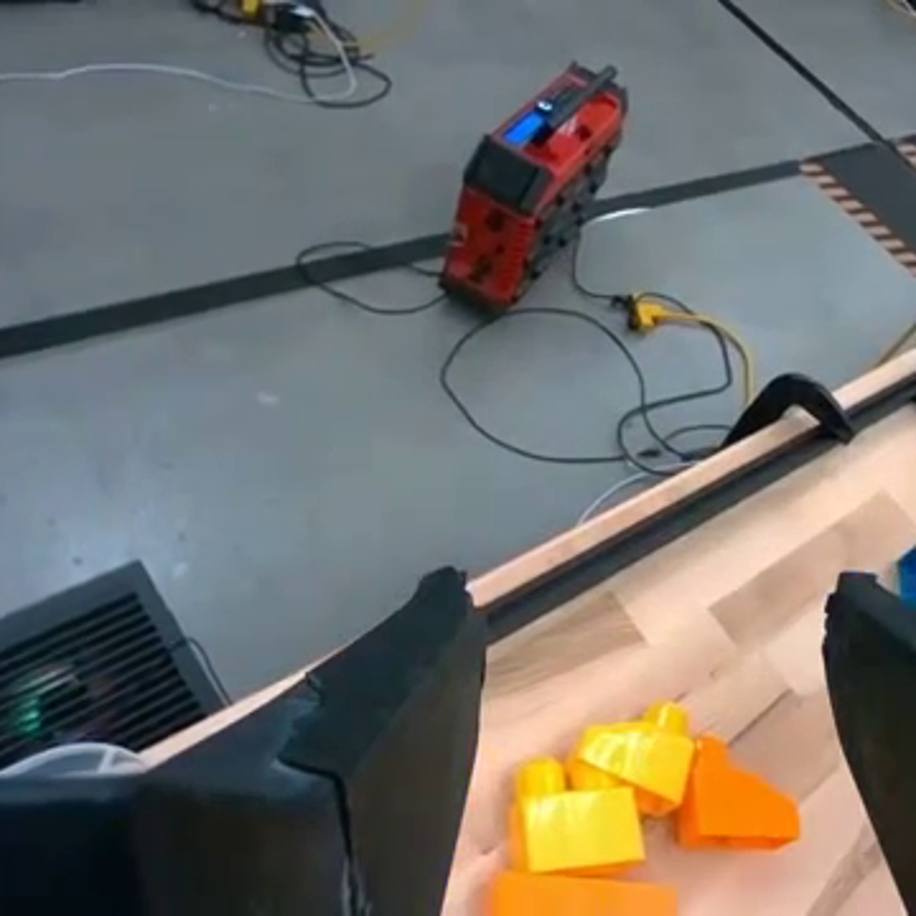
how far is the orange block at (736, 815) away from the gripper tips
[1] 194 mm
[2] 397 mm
2

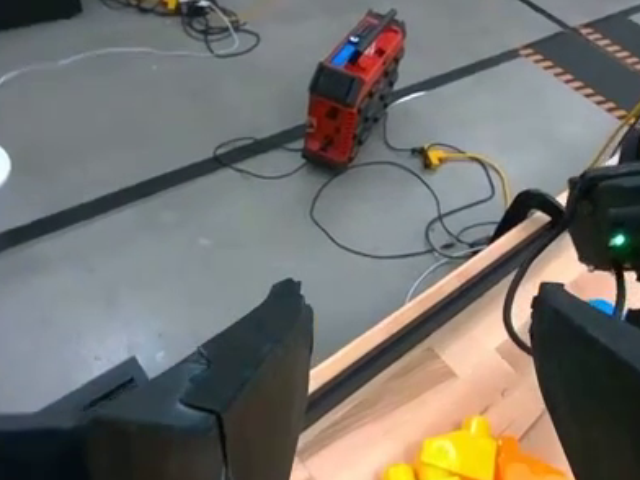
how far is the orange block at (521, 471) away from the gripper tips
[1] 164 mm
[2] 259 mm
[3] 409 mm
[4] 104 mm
3

